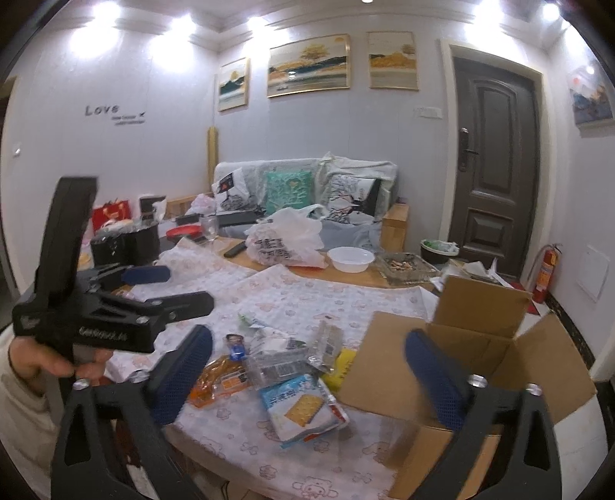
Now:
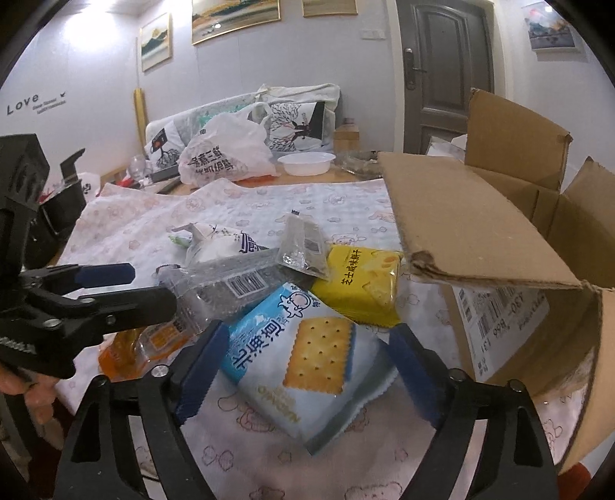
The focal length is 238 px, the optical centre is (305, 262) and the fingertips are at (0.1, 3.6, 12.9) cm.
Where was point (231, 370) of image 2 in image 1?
[266, 403]
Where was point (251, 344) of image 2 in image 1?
[279, 396]
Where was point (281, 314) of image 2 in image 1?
[297, 388]
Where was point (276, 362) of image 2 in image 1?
[286, 406]
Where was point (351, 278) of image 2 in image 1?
[344, 375]
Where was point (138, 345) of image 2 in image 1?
[214, 384]
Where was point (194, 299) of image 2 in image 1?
[258, 374]
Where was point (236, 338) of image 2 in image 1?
[273, 392]
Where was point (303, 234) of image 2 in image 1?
[326, 339]
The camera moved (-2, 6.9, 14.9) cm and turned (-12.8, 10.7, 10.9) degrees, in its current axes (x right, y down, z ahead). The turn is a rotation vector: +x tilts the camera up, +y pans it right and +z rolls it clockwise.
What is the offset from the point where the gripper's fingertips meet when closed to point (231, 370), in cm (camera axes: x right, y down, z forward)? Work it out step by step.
Match in image 1: (266, 403)
Lens distortion: too large to triangulate
Depth by eye: about 11.3 cm
Right of the camera: about -4.0 cm
Down from the camera: about 5.8 cm
Offset = (right, down, depth) - fingertips = (-4.0, 5.8, 11.3) - (0.1, 3.6, 12.9) = (-4.1, 2.2, -1.6) cm
Between the fingers? maybe
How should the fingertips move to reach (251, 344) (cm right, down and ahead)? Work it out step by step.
Match in image 1: (279, 396)
Lens distortion: too large to triangulate
Depth by eye: about 11.9 cm
Right of the camera: about -2.9 cm
Down from the camera: about 4.4 cm
Offset = (right, down, depth) - fingertips = (-2.9, 4.4, 11.9) - (0.1, 3.6, 12.9) = (-3.0, 0.8, -1.0) cm
Between the fingers? maybe
